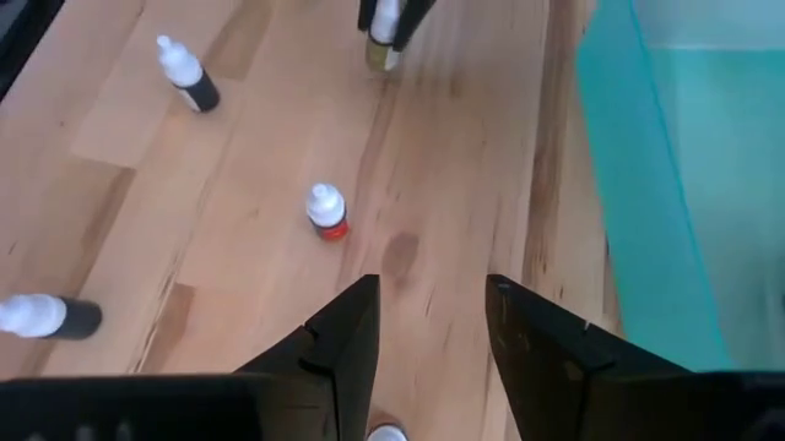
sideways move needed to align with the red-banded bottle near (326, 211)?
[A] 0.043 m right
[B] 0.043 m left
B

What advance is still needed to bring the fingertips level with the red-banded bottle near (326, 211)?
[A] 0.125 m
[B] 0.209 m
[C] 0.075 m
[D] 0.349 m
C

